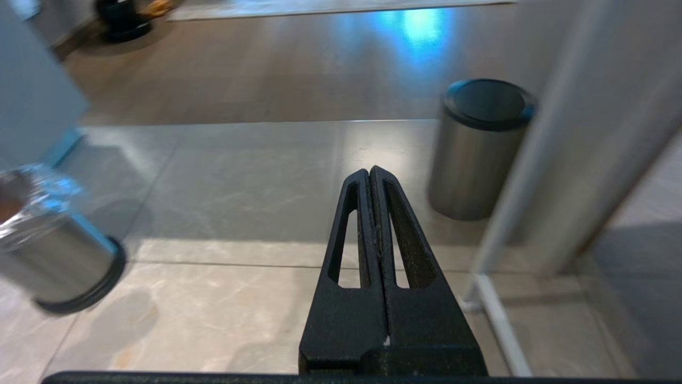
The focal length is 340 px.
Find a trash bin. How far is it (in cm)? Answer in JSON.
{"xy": [488, 107], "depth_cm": 75.6}
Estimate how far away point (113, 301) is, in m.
0.837
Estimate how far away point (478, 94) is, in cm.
79.0
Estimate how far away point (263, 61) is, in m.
1.570
